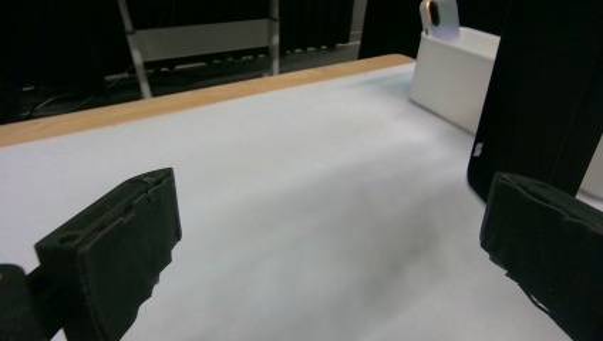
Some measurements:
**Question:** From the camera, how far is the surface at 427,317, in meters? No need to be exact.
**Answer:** I'd say 0.20 m.

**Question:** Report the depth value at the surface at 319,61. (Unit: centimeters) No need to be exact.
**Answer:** It's 242 cm away.

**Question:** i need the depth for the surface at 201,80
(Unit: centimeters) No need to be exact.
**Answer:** Maybe 203 cm.

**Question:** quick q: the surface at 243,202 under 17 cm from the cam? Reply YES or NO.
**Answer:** NO

